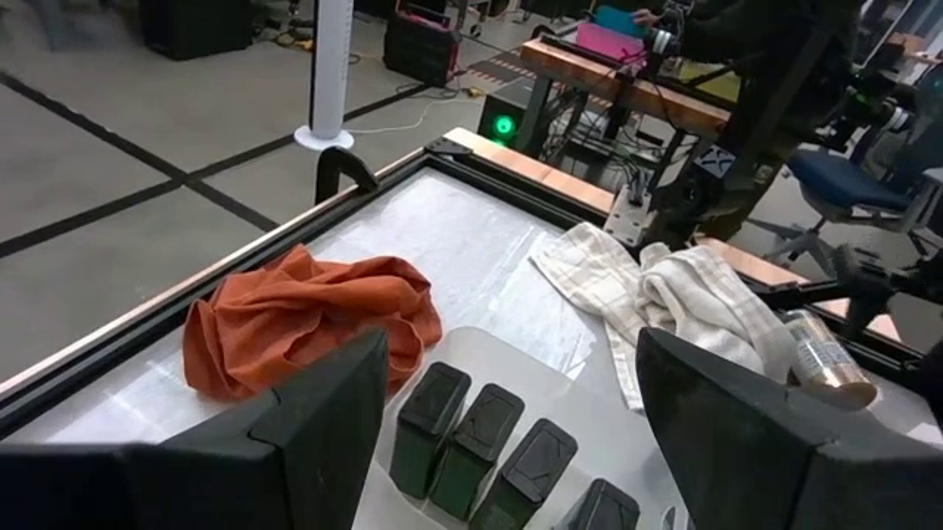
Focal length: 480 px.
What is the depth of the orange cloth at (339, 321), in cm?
41.6
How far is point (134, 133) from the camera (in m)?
2.205
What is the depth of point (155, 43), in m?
2.879
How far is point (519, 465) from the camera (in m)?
0.288
